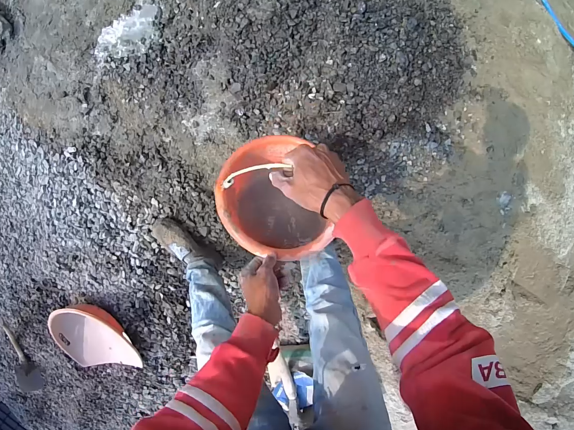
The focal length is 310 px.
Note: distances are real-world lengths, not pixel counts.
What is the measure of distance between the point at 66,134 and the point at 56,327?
94.8 cm

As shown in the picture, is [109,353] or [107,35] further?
[109,353]

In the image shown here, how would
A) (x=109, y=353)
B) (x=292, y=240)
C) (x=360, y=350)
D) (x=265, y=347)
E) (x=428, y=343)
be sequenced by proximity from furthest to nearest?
(x=109, y=353)
(x=292, y=240)
(x=360, y=350)
(x=265, y=347)
(x=428, y=343)

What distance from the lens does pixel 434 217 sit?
116.9 centimetres

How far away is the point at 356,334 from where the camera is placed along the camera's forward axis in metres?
0.623

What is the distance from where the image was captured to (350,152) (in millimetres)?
935

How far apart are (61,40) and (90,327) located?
1302 mm

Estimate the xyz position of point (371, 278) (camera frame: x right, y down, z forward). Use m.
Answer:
(0.101, 0.075, 0.355)

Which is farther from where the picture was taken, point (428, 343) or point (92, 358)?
point (92, 358)

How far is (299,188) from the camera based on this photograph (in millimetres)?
408

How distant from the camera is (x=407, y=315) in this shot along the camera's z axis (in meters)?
0.329

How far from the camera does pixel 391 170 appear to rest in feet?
3.284

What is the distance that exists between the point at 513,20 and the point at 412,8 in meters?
0.529

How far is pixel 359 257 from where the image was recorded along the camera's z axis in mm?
368

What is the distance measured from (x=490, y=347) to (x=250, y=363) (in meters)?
0.323

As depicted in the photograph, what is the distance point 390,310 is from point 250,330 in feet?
0.694

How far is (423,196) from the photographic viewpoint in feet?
3.648

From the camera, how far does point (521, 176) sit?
1021 millimetres

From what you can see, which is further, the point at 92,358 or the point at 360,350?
the point at 92,358

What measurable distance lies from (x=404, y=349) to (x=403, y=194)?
0.837 m

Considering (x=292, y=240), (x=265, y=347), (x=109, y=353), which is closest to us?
(x=265, y=347)

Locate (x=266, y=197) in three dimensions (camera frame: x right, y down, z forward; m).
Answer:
(-0.050, -0.042, 0.772)

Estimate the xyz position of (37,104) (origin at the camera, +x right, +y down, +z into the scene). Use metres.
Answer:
(-1.046, -0.456, 0.948)
